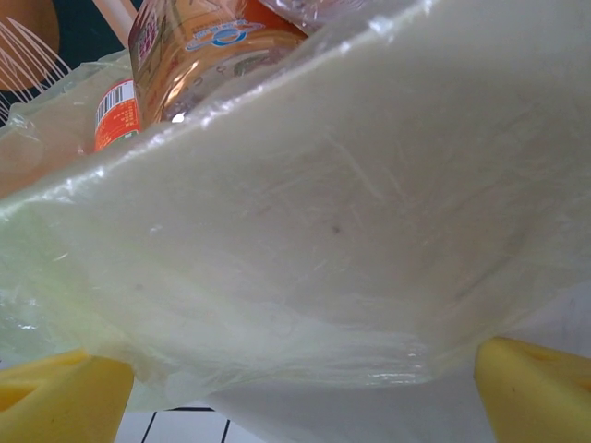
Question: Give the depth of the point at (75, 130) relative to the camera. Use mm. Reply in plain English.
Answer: The depth is 184 millimetres.

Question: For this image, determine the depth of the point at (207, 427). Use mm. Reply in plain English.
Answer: It's about 355 millimetres away.

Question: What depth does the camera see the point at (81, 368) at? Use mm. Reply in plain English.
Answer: It's 75 millimetres away.

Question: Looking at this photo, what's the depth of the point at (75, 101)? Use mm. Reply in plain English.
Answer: It's about 190 millimetres away.

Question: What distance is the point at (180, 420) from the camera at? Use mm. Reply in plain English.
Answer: 374 millimetres or so.

